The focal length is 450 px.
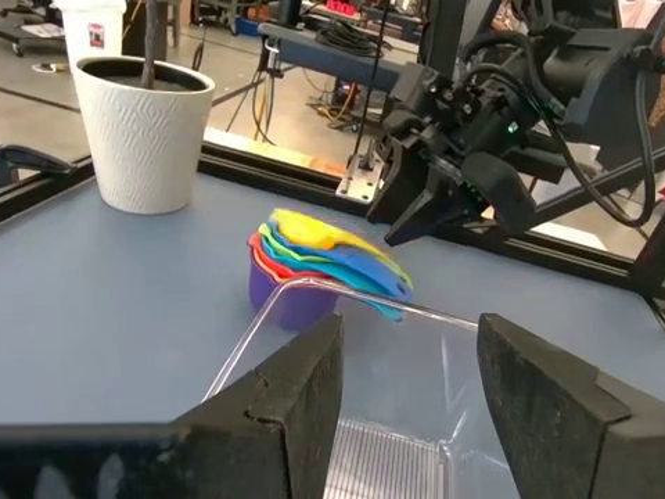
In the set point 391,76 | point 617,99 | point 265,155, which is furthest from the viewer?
point 391,76

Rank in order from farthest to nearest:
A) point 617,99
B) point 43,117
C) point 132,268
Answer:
point 43,117
point 132,268
point 617,99

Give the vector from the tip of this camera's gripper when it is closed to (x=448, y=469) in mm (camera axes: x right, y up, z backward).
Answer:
(60, -131, -192)

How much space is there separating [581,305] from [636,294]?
0.415 ft

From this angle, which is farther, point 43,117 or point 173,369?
point 43,117

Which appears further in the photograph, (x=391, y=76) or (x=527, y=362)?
(x=391, y=76)

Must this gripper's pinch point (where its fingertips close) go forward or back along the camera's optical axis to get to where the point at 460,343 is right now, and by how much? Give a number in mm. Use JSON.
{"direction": "forward", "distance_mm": 178}

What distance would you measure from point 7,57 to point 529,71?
174.36 inches

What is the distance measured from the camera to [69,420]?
285 mm

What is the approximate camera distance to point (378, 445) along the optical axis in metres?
0.306

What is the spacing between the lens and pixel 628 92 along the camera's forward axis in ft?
0.912

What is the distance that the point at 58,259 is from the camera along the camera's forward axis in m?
0.412

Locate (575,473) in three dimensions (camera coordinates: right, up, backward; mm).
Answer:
(35, -33, -62)

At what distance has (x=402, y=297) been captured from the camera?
353mm

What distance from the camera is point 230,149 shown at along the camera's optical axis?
68.4 cm

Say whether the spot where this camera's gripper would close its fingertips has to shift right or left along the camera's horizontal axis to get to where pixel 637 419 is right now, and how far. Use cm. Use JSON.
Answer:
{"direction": "right", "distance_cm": 2.1}

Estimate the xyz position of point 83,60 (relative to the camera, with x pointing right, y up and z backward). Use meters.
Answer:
(-0.243, 0.186, -0.463)

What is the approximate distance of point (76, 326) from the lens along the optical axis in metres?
0.350

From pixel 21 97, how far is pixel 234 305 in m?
3.391

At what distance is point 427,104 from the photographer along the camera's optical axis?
33.7 centimetres

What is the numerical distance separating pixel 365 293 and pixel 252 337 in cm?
8.4

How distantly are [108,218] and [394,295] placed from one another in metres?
0.319

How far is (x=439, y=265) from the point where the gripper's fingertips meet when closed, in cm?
45.2

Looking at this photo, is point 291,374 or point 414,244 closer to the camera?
point 291,374

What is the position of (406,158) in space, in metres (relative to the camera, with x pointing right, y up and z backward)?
(0.062, 0.075, -0.368)

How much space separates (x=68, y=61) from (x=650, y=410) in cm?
455.4

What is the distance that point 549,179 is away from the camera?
0.919m
